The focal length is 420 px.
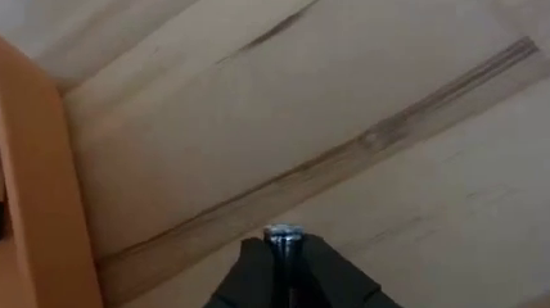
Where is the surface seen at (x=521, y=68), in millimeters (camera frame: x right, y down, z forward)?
(56, -19, 103)

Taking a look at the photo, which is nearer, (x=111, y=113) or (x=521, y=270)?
(x=521, y=270)

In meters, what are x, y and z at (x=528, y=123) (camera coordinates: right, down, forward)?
(0.058, -0.007, 0.102)

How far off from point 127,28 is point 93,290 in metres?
0.077

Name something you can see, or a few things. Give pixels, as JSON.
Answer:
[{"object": "orange tray", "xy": [63, 211]}, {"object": "silvery-dark battery", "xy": [282, 290]}]

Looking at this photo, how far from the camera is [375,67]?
10.9 cm

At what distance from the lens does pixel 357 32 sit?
0.364 ft

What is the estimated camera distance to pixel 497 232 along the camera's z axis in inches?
3.93

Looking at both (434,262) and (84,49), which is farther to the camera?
(84,49)

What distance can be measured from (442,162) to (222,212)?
0.056 m

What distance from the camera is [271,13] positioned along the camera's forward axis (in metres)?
0.116

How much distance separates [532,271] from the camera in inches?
3.84

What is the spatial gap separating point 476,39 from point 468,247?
49 millimetres

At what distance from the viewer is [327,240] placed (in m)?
0.106

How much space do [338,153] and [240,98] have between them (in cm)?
3.0

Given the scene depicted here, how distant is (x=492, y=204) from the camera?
0.330 feet

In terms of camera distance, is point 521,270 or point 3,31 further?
point 3,31

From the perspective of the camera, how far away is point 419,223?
10.3 centimetres
